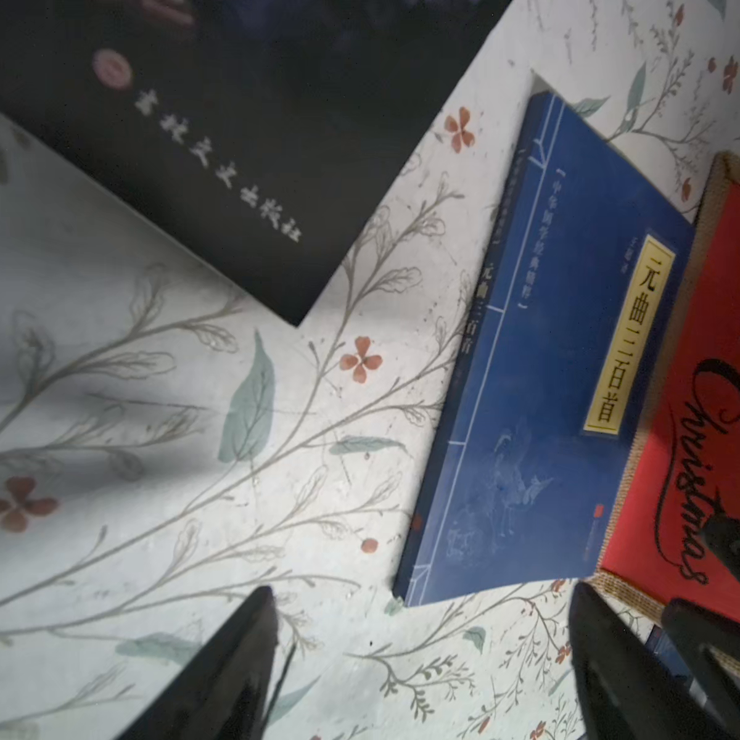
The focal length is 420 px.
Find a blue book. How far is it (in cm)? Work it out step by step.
Position in the image: (590, 240)
Endpoints: (494, 586), (616, 151)
Span in pixels = sqrt((616 - 494)^2 + (586 - 151)^2) = 452 px
Physical span: about 18.6 cm
Depth = focal length * physical span / span in pixels = 420 * 18.6 / 452 = 17.3 cm
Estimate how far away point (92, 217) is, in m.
0.086
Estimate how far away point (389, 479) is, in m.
0.155
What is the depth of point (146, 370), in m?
0.099
